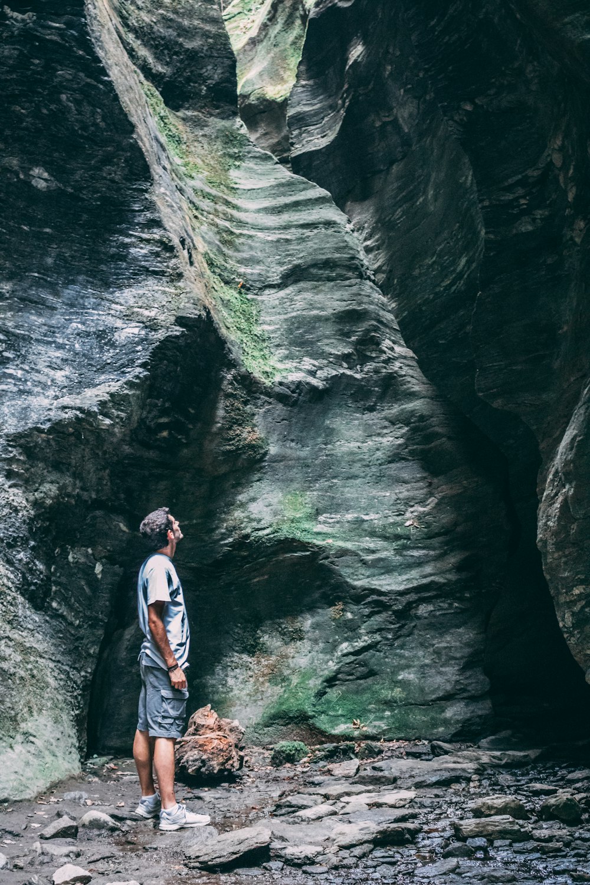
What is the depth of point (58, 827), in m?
3.596
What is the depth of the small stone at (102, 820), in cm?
380.5
